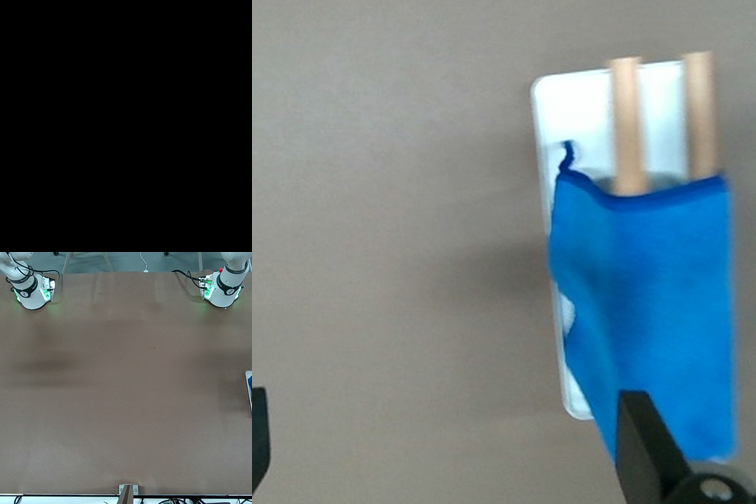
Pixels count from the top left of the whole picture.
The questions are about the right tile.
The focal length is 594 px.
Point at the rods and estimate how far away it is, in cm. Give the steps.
Location: (623, 121)
Endpoints: (627, 58), (630, 194)
Apparent size = sqrt((630 - 627)^2 + (194 - 58)^2) = 136 px
Physical size ≈ 6.2 cm
Depth = focal length * physical size / apparent size = 594 * 6.2 / 136 = 27.1 cm
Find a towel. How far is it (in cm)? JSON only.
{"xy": [651, 289], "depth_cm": 28.8}
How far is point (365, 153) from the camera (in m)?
0.41
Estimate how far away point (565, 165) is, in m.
0.40
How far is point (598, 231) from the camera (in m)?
0.30
